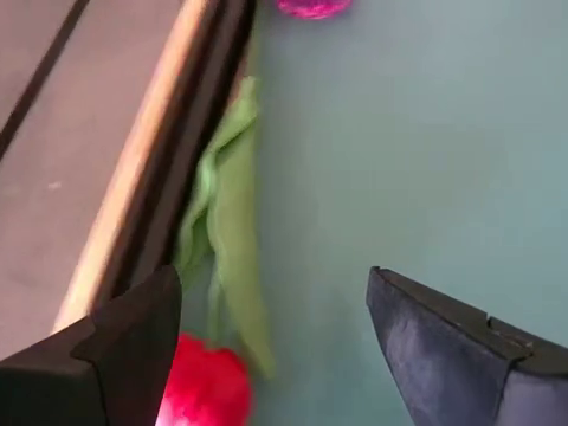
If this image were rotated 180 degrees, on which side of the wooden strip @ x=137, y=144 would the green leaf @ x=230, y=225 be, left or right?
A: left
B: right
A
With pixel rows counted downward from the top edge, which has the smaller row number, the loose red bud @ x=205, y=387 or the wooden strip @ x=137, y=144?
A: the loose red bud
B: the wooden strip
B
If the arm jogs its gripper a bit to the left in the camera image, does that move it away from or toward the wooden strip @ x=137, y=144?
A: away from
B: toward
B
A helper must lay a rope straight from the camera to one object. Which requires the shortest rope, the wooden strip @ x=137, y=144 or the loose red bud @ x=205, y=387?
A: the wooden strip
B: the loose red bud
B
